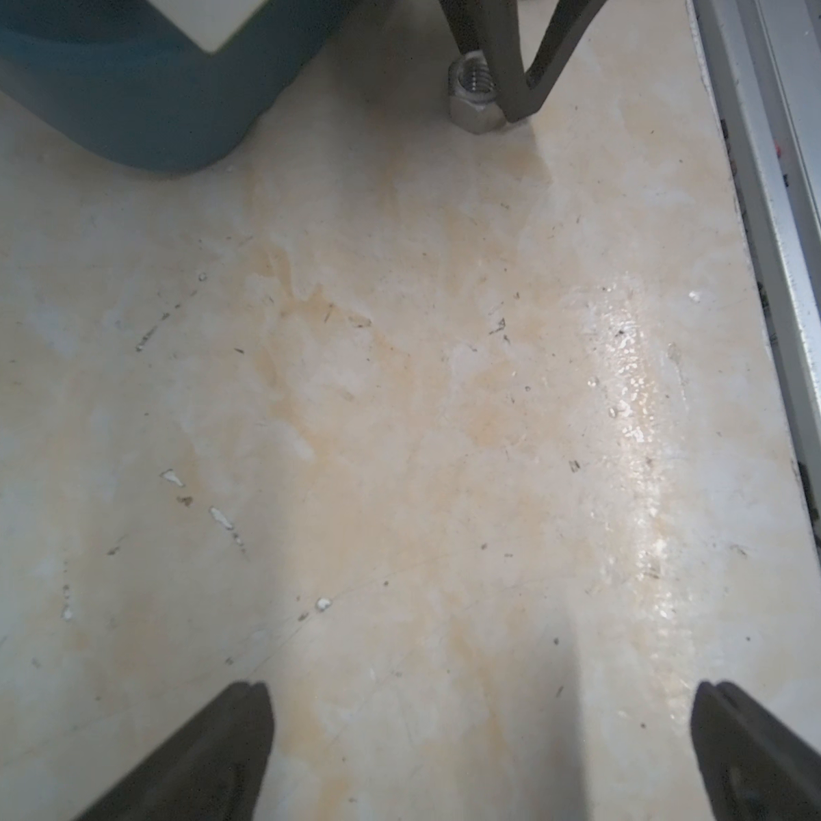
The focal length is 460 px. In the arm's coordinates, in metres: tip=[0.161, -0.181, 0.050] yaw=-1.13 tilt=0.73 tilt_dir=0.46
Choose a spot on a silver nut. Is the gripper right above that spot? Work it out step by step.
Silver nut: pixel (473, 92)
Spot straight below the gripper: (470, 657)
Gap right in the picture ~ 0.002 m
Gap up in the picture ~ 0.187 m
Picture right, in the arm's axes = (cos(yaw), sin(yaw)) = (cos(-1.13), sin(-1.13)) = (0.427, -0.904)
Picture up, in the arm's axes = (-sin(yaw), cos(yaw)) = (0.904, 0.427)
Move = gap right * picture right + gap up * picture up = 0.002 * (0.427, -0.904) + 0.187 * (0.904, 0.427) = (0.170, 0.078) m
New position = tip + move = (0.161, -0.181) + (0.170, 0.078) = (0.331, -0.103) m
Distance to move = sqrt(0.170**2 + 0.078**2) = 0.187 m
Lined up (within 0.02 m)? 0.187 >= 0.02, so no
